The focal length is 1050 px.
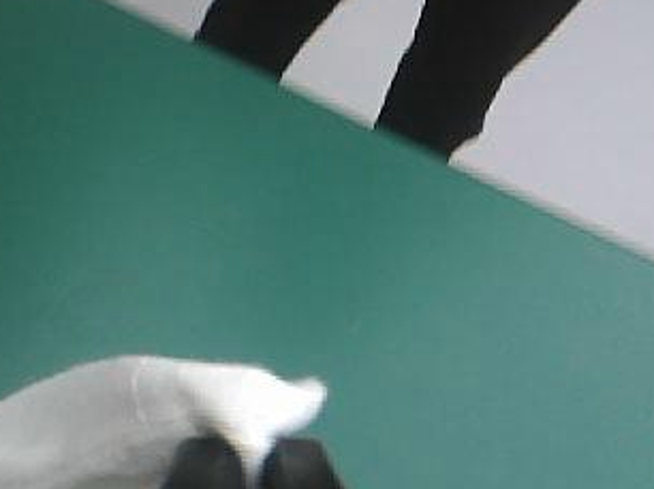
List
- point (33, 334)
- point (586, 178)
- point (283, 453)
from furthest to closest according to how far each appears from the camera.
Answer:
point (586, 178) → point (33, 334) → point (283, 453)

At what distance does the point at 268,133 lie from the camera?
65.1 centimetres

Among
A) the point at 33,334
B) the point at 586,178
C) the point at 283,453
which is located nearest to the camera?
the point at 283,453

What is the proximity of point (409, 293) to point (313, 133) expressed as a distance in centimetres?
12.2

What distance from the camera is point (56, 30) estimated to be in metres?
0.644

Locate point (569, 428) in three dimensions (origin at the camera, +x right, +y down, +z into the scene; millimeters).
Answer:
(132, 101, 596)

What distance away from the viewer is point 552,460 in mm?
582

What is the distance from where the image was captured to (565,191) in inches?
68.95

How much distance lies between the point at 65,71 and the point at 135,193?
96 millimetres

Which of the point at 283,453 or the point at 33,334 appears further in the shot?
the point at 33,334

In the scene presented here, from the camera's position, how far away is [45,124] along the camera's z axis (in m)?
0.605

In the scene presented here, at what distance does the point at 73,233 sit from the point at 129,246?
0.102ft

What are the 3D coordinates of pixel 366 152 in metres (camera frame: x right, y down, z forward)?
(0.025, -0.058, 0.666)

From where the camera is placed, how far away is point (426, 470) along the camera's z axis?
21.88 inches

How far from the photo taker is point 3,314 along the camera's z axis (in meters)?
0.531

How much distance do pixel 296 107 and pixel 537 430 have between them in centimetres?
24.4

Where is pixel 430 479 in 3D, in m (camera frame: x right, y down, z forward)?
(0.053, 0.121, 0.553)

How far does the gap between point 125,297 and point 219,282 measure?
5.4 centimetres

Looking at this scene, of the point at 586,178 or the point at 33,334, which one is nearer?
the point at 33,334

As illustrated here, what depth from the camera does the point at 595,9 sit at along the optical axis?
2030 mm

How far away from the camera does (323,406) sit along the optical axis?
21.96 inches

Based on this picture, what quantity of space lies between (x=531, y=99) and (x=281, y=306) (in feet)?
4.419
